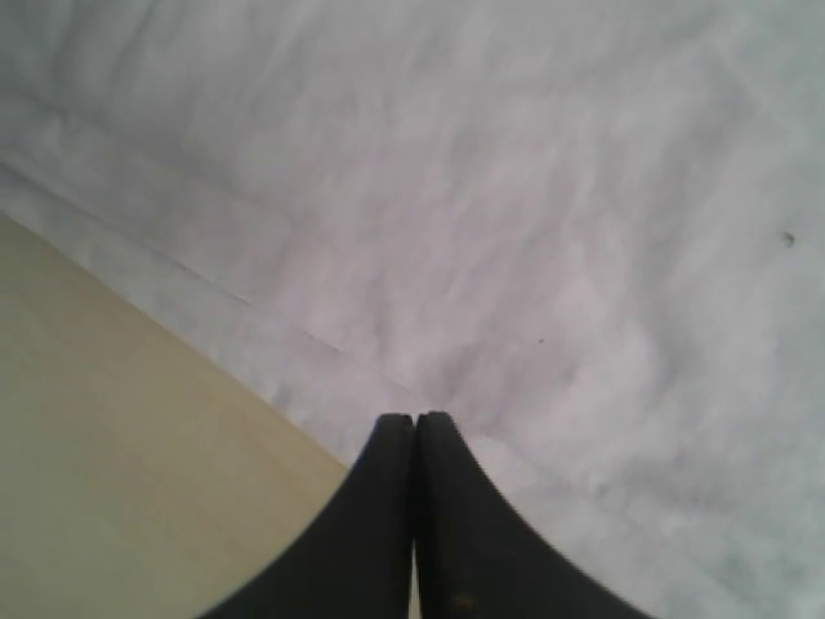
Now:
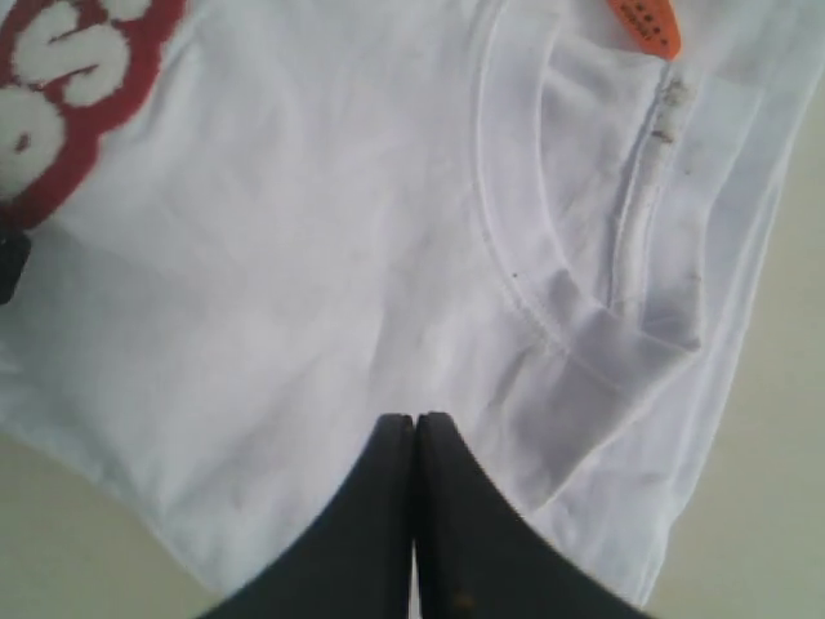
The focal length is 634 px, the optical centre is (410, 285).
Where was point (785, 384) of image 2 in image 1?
out of view
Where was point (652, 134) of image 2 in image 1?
out of view
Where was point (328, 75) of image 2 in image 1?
out of view
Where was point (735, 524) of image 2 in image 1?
out of view
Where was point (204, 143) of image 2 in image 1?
out of view
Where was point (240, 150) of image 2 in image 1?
out of view
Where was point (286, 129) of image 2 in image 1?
out of view
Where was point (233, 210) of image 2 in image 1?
out of view
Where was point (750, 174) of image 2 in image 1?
out of view
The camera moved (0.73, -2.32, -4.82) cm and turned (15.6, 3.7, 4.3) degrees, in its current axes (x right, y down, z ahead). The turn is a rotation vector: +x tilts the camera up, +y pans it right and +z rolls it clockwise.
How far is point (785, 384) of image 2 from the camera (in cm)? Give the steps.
Same point in image 1: out of view, so can't triangulate
Depth ~ 19.5 cm
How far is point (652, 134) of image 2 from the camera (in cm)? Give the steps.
Same point in image 1: out of view, so can't triangulate
Depth ~ 20.8 cm
